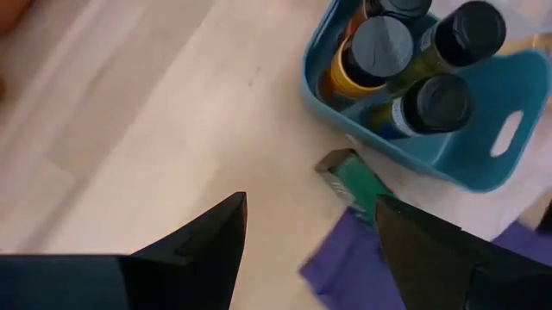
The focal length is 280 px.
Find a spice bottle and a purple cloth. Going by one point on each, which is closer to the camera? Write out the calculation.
Spice bottle: at (432, 110), depth: about 19.9 cm
Purple cloth: at (346, 271), depth: about 30.0 cm
Comparison: 19.9 < 30.0
Closer: spice bottle
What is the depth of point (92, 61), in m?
0.267
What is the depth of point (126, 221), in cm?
27.4
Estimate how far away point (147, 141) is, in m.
0.276
